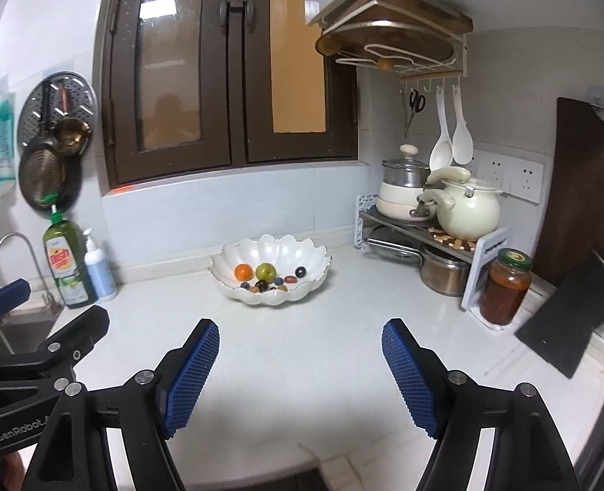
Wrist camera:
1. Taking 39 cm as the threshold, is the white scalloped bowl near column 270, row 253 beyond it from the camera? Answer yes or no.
Yes
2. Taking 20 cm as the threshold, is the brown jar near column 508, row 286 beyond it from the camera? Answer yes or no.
Yes
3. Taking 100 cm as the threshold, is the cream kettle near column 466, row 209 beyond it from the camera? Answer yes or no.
No
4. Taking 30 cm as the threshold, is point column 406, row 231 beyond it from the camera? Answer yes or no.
Yes
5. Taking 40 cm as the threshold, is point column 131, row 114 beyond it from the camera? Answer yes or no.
Yes
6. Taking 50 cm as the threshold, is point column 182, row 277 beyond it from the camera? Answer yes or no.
Yes
